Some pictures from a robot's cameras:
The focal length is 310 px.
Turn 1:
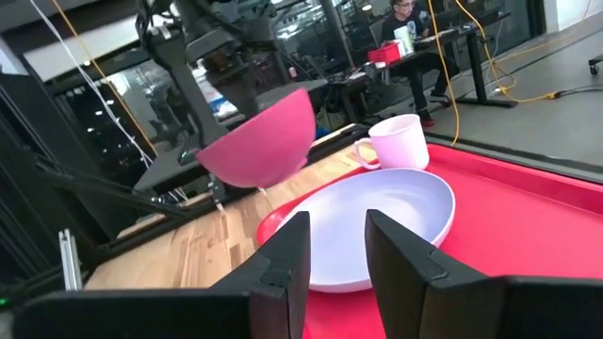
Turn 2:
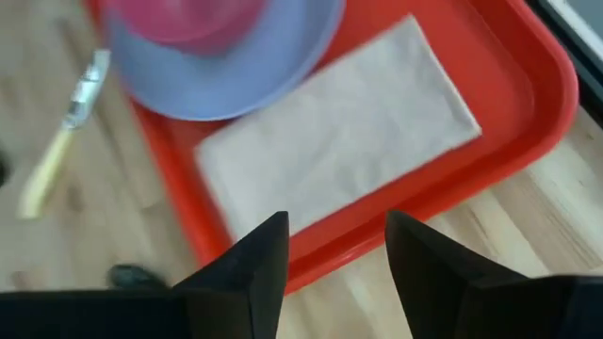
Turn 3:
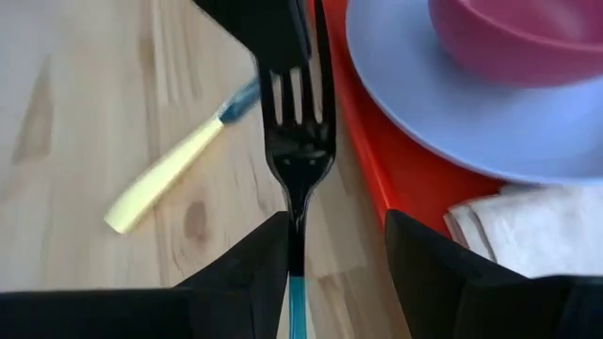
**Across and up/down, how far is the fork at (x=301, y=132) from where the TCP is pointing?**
0.013 m left; 0.030 m up

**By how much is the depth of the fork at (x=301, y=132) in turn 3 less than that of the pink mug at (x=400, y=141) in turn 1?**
0.385 m

